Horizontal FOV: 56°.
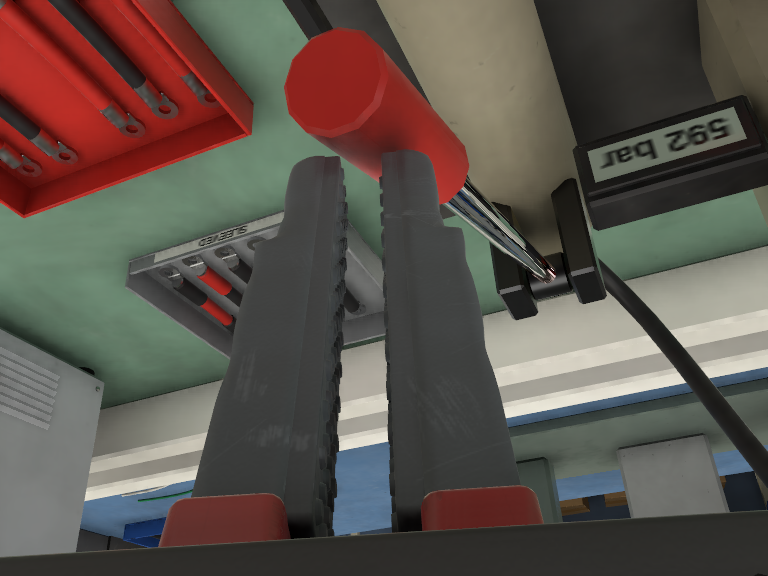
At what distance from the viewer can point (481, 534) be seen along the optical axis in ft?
0.205

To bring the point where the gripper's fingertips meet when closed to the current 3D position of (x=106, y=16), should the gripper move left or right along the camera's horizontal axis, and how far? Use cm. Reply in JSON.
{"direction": "left", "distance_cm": 15.9}

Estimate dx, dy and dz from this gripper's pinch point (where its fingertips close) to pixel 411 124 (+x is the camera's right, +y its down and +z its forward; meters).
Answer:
(0.011, -0.014, -0.003)

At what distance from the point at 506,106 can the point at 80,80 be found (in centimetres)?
26.6

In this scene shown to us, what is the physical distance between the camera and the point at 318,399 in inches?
3.72

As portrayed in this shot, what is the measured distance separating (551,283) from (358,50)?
1.015ft

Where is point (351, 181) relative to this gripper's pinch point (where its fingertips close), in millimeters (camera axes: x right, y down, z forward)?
(-21, -61, 402)

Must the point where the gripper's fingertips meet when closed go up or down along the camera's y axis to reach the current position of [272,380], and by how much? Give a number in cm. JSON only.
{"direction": "down", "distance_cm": 3.6}

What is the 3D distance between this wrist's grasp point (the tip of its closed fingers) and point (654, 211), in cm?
23.2

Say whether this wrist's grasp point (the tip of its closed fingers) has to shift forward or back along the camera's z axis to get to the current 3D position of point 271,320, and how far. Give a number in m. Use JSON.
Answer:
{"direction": "back", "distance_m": 0.058}

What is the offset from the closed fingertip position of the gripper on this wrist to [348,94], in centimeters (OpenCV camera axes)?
(-0.3, -1.6, -1.9)

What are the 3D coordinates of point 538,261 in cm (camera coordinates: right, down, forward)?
(8.0, -1.4, 37.3)

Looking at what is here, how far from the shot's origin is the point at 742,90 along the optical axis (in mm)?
358

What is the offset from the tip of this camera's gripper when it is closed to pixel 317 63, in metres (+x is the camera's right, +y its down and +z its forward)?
(-0.009, -0.024, -0.015)

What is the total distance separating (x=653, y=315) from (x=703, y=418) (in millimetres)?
559

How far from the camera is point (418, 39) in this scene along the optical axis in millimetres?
352

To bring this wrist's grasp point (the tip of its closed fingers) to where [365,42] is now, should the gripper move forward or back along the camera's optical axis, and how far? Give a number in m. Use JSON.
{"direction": "back", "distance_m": 0.019}

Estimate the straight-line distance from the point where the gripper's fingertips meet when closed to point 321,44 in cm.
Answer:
3.3

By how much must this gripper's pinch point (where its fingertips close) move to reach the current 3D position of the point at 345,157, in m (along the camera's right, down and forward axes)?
(-0.004, -0.007, 0.002)

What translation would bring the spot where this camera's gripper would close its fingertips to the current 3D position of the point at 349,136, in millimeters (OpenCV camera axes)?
(-3, -8, -16)
